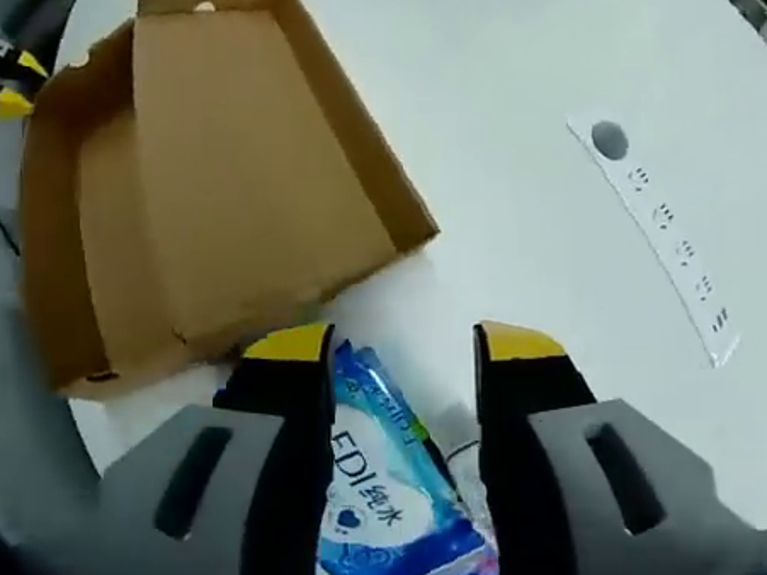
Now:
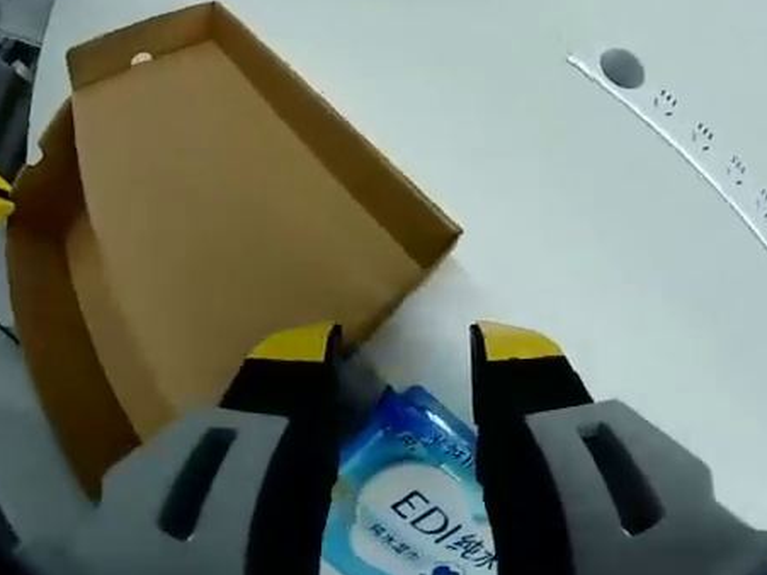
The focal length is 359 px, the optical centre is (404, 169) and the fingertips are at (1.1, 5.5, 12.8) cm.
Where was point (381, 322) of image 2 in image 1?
[350, 285]
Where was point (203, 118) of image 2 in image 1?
[251, 78]
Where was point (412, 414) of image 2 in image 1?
[359, 367]
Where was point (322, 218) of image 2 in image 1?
[328, 193]
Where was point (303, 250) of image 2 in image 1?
[309, 210]
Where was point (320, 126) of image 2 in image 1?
[350, 116]
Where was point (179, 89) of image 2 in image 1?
[233, 46]
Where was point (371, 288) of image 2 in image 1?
[351, 257]
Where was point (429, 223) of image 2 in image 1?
[415, 218]
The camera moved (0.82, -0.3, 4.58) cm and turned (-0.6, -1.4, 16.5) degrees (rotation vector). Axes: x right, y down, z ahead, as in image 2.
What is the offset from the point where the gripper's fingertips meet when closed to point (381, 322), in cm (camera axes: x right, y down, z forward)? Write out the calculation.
Match in image 1: (350, 285)
Lens distortion: too large to triangulate
Estimated depth ≈ 16.1 cm
Right of the camera ≈ -1.1 cm
Down from the camera ≈ 7.3 cm
Offset = (right, down, depth) - fingertips = (-1.1, 7.3, 16.1) - (1.1, 5.5, 12.8) = (-2.2, 1.8, 3.3) cm
Between the fingers? no
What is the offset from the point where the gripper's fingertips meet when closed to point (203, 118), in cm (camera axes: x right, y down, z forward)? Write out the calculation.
Match in image 1: (251, 78)
Lens distortion: too large to triangulate
Estimated depth ≈ 22.6 cm
Right of the camera ≈ -14.4 cm
Down from the camera ≈ -3.7 cm
Offset = (right, down, depth) - fingertips = (-14.4, -3.7, 22.6) - (1.1, 5.5, 12.8) = (-15.5, -9.2, 9.8) cm
Between the fingers? no
